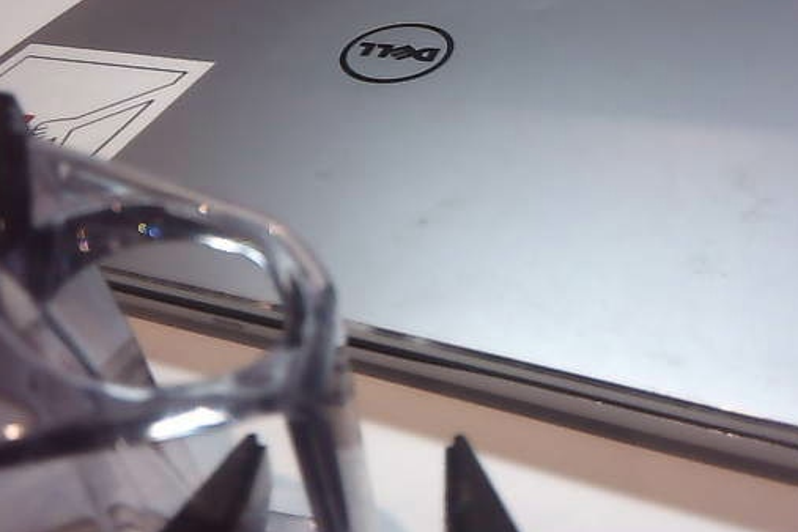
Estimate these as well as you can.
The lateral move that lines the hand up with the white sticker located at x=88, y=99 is 11.1 cm left.
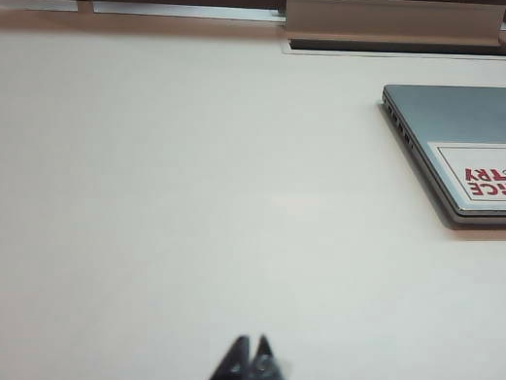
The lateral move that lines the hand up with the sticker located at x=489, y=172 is 16.6 cm right.
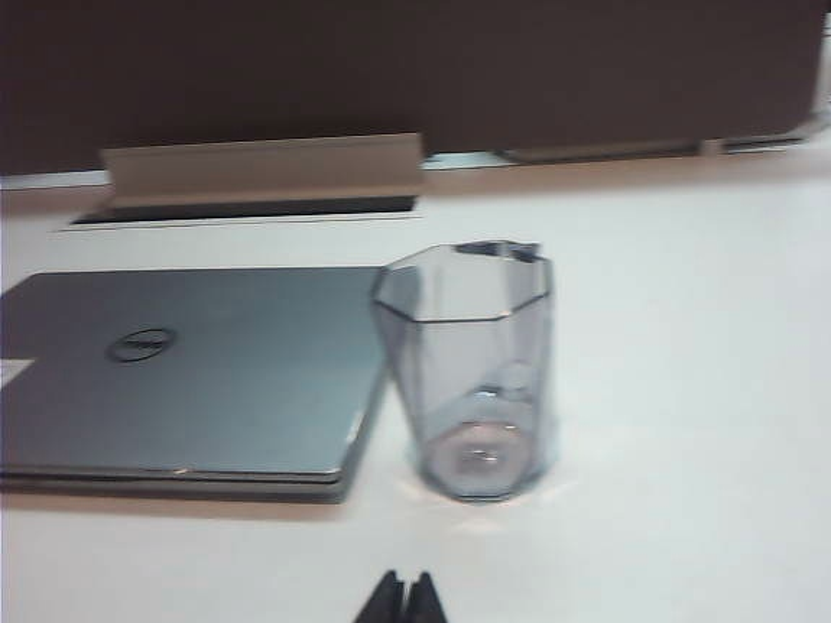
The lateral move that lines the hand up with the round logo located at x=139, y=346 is 20.9 cm left.
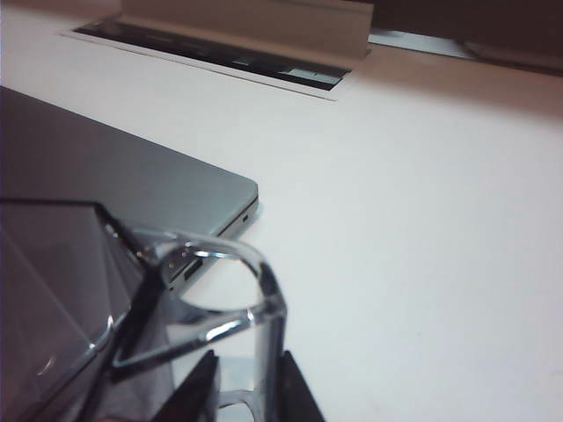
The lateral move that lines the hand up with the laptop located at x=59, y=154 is 14.6 cm left.
